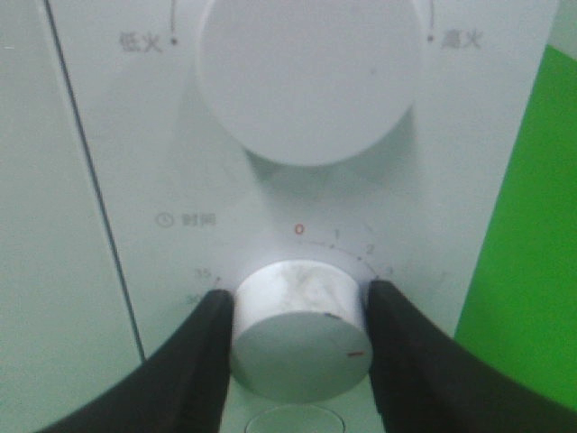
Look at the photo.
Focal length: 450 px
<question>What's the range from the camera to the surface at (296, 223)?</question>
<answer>It's 4.3 in away.</answer>
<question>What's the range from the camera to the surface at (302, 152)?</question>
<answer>It's 3.2 in away.</answer>
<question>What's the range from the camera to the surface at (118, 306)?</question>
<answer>It's 4.8 in away.</answer>
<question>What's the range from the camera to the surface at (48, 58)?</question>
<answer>It's 3.4 in away.</answer>
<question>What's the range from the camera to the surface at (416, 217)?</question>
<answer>It's 4.3 in away.</answer>
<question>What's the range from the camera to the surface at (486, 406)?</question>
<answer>It's 2.6 in away.</answer>
